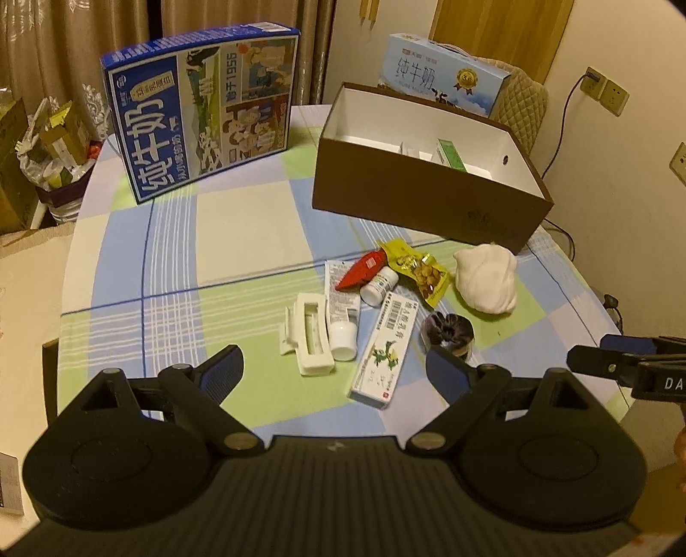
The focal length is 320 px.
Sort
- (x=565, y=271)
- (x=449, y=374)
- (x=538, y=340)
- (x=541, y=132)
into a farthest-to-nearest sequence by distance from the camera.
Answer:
(x=541, y=132), (x=565, y=271), (x=538, y=340), (x=449, y=374)

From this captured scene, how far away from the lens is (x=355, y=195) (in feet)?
1.41

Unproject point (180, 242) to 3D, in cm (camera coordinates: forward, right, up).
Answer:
(38.9, -20.5, 3.9)

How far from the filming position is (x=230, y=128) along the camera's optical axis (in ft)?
1.43

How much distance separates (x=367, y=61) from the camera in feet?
3.18

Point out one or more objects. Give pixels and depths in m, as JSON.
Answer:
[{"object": "white tube", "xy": [341, 309], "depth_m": 0.343}, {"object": "red sachet", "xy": [365, 270], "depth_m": 0.358}, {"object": "checked table", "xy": [240, 232], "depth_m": 0.415}, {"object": "small white bottle", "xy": [380, 287], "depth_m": 0.359}, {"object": "long medicine box", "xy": [386, 347], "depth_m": 0.310}, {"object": "white clip", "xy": [307, 334], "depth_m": 0.313}]

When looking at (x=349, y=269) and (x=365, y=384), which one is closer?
(x=365, y=384)

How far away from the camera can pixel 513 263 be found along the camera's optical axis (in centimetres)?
35.5

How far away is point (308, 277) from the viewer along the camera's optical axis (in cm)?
38.6

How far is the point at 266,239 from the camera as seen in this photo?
41.4 cm

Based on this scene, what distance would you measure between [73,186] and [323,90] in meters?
1.23

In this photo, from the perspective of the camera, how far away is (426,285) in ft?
1.26

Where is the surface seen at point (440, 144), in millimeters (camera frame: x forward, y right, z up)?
(536, 195, 236)

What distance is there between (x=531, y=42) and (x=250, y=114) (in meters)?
0.89

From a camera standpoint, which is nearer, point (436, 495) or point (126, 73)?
point (436, 495)

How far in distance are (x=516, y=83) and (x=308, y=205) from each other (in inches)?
31.19

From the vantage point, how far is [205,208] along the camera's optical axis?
0.43m

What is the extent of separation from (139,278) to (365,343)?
286 millimetres
